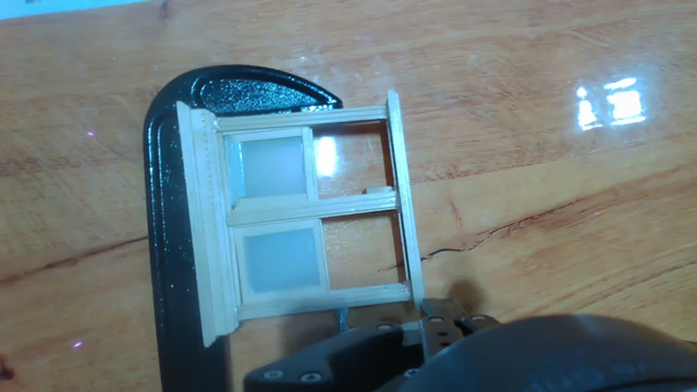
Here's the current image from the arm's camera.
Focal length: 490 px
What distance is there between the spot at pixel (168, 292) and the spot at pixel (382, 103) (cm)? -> approximately 20.1 centimeters
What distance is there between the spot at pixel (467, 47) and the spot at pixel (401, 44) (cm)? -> approximately 5.2 centimeters
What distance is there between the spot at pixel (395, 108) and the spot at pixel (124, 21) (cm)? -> approximately 20.2 centimeters
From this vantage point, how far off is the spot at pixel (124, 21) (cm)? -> approximately 35.0 centimeters
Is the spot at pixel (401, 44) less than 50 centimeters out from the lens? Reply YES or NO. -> YES
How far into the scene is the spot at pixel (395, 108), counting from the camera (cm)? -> approximately 33.2 centimeters
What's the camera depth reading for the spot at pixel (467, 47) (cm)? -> approximately 37.8 centimeters
